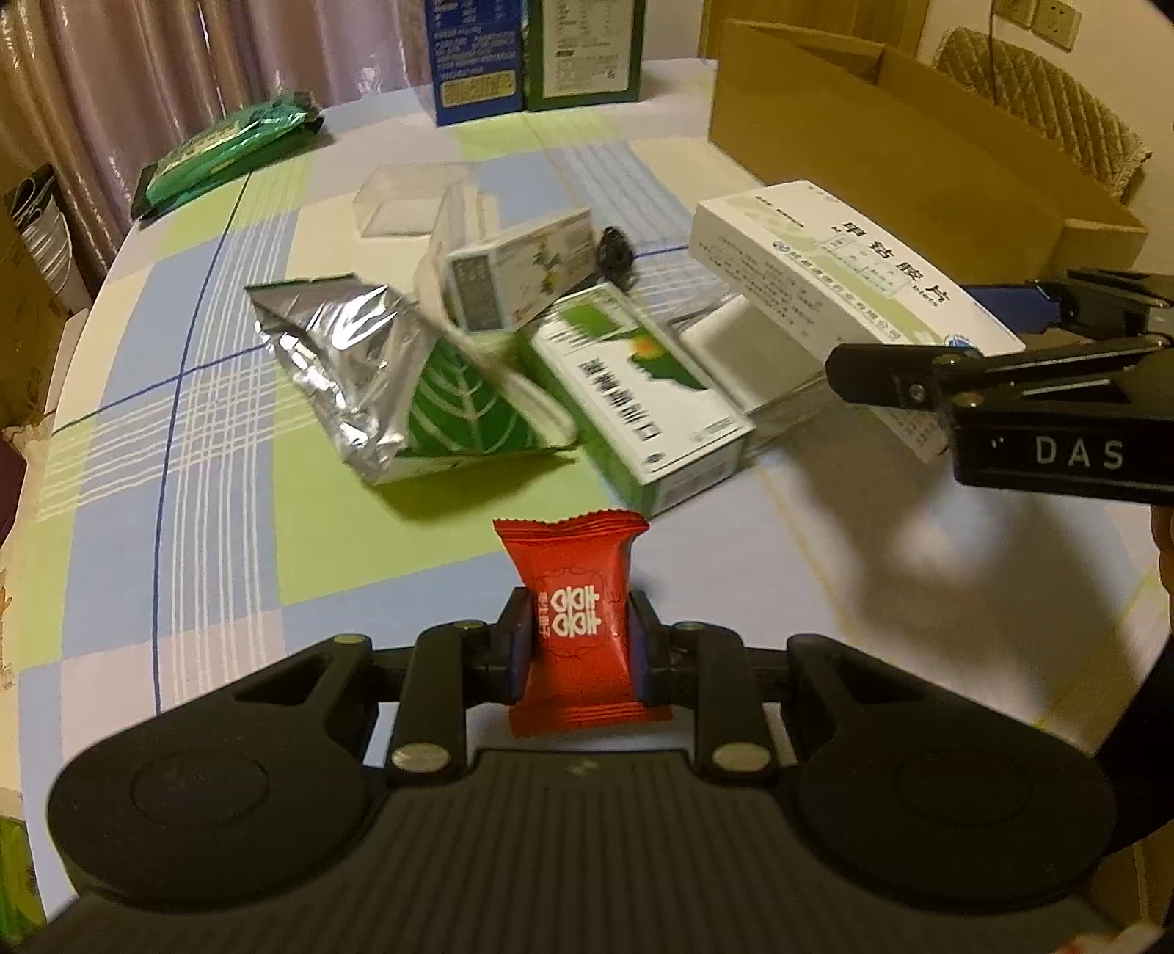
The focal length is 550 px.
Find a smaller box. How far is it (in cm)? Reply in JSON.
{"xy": [658, 425], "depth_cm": 21.3}
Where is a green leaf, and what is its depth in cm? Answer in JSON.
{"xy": [458, 415], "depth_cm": 21.3}
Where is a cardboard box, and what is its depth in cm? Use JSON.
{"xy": [462, 51], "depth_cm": 39.1}
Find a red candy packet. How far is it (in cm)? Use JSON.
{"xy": [572, 564], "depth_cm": 14.4}
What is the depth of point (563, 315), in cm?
25.2
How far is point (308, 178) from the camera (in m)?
0.401
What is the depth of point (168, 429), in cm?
24.8
